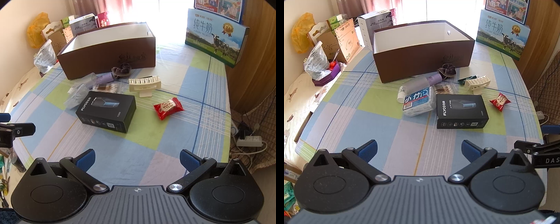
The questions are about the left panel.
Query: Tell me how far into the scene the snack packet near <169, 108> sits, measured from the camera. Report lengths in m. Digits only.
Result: 0.289
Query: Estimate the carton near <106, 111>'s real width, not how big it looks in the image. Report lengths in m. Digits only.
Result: 0.088
